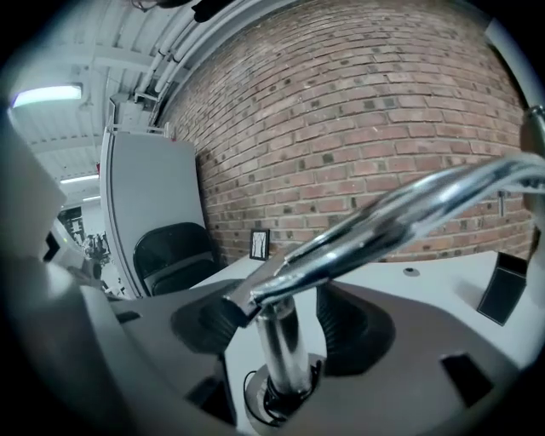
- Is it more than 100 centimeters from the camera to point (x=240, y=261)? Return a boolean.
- false
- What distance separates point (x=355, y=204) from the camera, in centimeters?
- 41.6 centimeters
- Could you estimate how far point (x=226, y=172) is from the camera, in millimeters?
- 691 millimeters
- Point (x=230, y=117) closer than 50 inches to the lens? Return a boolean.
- true
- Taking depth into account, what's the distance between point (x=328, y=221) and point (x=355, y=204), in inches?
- 4.7 inches
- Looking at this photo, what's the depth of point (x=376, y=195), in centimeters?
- 37.3 centimeters
